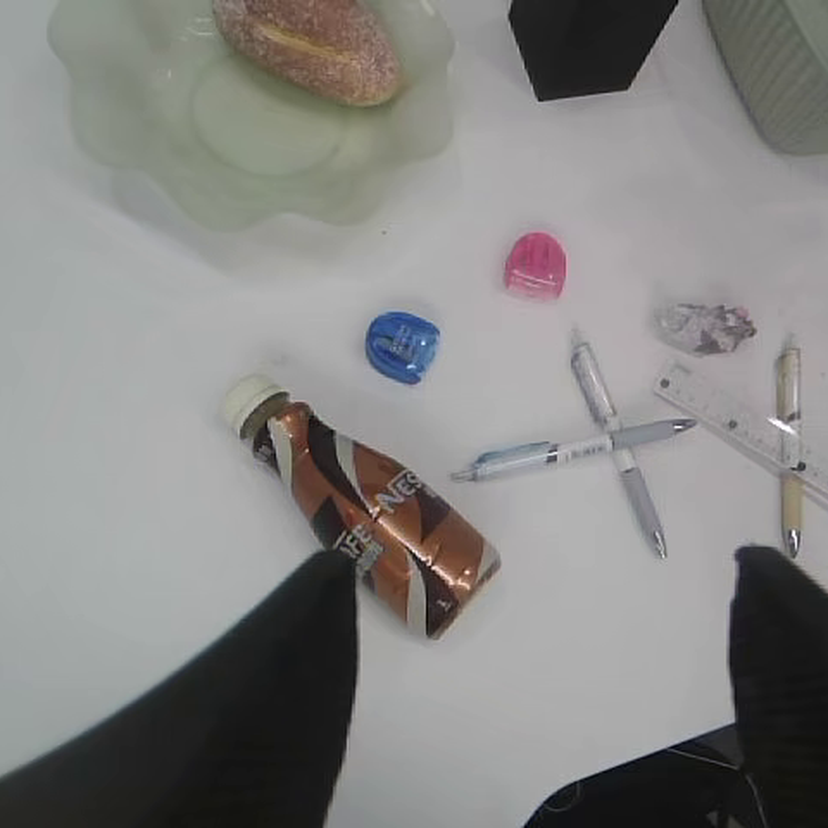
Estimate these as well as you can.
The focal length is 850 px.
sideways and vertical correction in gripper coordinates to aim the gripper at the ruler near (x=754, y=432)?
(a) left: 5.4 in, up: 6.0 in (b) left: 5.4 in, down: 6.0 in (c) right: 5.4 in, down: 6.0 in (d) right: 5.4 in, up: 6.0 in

c

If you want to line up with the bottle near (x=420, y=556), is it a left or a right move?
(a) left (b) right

a

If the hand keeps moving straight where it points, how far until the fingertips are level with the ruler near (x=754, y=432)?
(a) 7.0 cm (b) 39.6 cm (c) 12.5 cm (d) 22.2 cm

b

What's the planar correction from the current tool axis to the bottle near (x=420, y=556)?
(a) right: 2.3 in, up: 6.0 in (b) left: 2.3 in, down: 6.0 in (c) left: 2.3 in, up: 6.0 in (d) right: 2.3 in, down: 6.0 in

b

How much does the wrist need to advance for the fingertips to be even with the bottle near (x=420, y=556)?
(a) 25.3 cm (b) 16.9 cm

a

